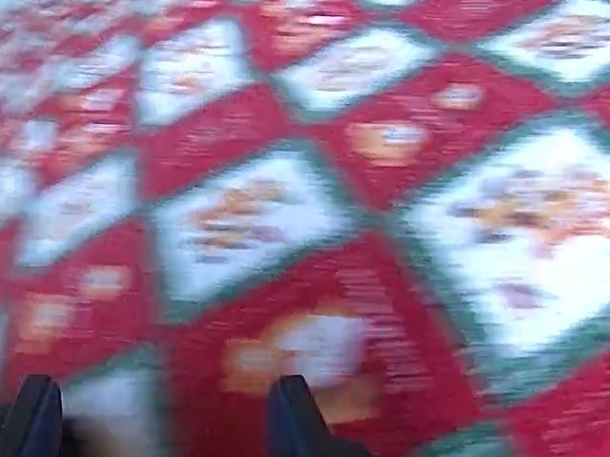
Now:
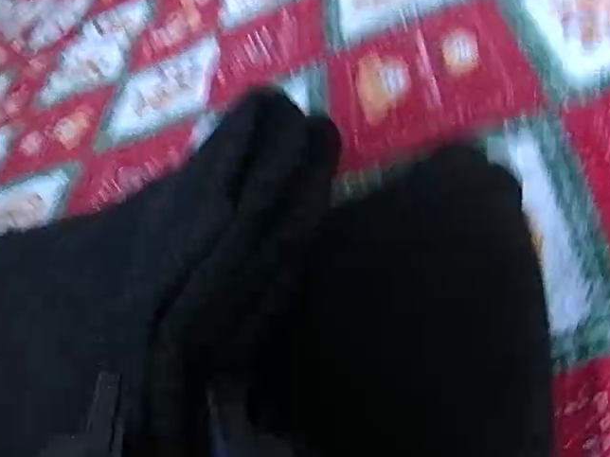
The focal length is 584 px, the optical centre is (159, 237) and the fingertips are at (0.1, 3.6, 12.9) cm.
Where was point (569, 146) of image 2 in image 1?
[168, 373]
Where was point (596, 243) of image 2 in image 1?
out of view
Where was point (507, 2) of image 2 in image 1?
[154, 220]
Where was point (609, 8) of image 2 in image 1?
[244, 209]
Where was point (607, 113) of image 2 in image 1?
[208, 333]
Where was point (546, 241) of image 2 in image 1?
out of view
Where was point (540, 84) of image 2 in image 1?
[158, 309]
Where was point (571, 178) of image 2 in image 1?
[163, 406]
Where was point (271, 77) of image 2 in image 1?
out of view
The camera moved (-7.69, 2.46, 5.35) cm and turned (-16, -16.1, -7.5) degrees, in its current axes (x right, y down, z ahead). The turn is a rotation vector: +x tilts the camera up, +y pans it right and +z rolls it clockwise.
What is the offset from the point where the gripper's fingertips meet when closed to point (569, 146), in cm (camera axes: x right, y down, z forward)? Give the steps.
Same point in image 1: (168, 373)
Lens distortion: too large to triangulate
Estimated depth ≈ 15.9 cm
Right of the camera ≈ 13.8 cm
Down from the camera ≈ -3.1 cm
Offset = (right, down, depth) - fingertips = (13.8, -3.1, 15.9) - (0.1, 3.6, 12.9) = (13.7, -6.7, 3.0) cm
Between the fingers? no
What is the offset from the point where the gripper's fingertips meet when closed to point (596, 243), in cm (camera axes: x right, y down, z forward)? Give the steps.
Same point in image 1: out of view, so can't triangulate
Estimated depth ≈ 13.6 cm
Right of the camera ≈ 12.8 cm
Down from the camera ≈ 0.2 cm
Offset = (right, down, depth) - fingertips = (12.8, 0.2, 13.6) - (0.1, 3.6, 12.9) = (12.7, -3.4, 0.7) cm
Between the fingers? no
